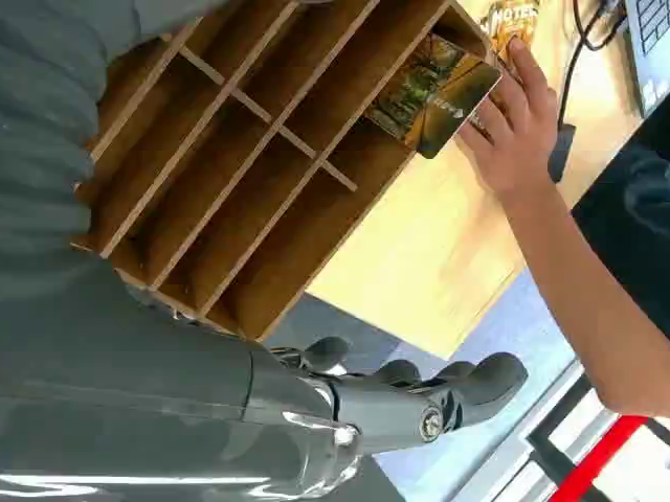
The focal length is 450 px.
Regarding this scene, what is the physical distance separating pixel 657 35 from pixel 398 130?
1.469ft

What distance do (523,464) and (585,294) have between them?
117.26 inches

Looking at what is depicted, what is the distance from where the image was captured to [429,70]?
0.224 meters

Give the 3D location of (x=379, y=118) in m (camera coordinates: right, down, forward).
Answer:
(0.023, -0.068, 0.231)

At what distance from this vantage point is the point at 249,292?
0.253 meters

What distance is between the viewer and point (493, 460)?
113.98 inches

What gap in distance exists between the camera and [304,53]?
0.717 ft

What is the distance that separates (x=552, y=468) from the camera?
2789mm

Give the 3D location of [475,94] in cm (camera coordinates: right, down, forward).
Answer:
(6.7, -7.4, 21.0)

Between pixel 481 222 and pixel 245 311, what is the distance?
0.344m

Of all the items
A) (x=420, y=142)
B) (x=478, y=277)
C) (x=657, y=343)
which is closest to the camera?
(x=420, y=142)

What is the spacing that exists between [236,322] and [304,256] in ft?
0.174

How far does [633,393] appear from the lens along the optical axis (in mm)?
386

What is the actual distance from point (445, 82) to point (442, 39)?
2.5 cm

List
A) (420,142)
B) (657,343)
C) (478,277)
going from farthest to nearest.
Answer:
(478,277) → (657,343) → (420,142)

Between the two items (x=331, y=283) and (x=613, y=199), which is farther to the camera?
(x=613, y=199)

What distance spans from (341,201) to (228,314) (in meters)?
0.088

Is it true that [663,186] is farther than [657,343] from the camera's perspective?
Yes

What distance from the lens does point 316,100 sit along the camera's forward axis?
0.787ft

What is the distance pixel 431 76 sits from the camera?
22.2 centimetres

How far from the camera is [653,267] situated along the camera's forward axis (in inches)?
21.87

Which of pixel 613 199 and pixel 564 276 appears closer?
pixel 564 276

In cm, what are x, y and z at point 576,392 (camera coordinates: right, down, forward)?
(164.2, 96.7, 293.5)
